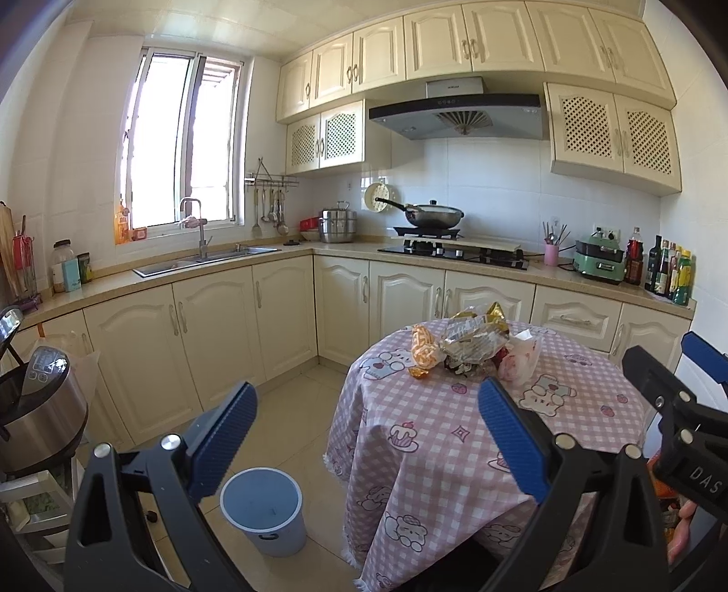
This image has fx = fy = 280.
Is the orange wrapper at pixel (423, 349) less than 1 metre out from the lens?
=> Yep
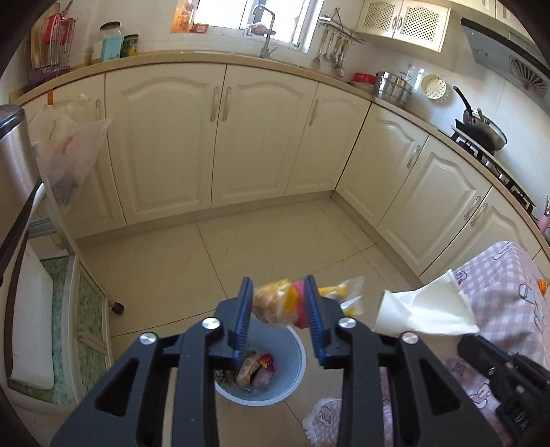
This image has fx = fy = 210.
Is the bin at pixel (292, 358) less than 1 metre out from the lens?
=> Yep
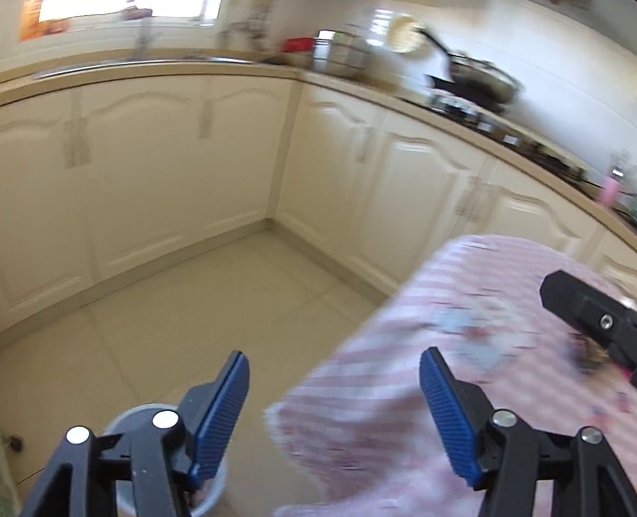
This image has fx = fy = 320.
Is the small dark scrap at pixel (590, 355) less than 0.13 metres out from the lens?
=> Nope
